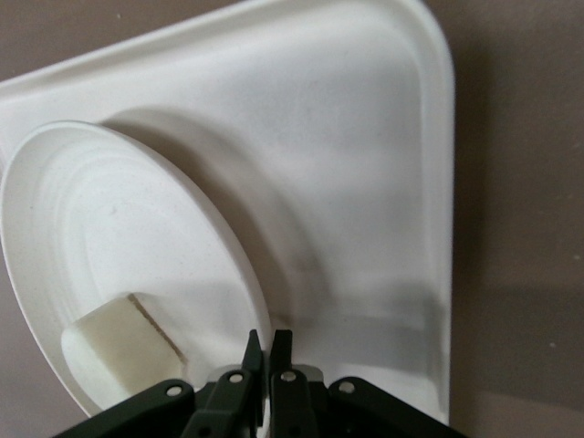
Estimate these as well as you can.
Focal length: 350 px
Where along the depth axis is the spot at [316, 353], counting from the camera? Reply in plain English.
The spot at [316, 353] sits about 16.4cm away.
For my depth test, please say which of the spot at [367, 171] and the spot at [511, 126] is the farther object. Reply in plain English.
I think the spot at [367, 171].
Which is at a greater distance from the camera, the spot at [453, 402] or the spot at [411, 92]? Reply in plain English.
The spot at [453, 402] is farther.
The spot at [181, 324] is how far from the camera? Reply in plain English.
Roughly 19.0cm from the viewpoint.
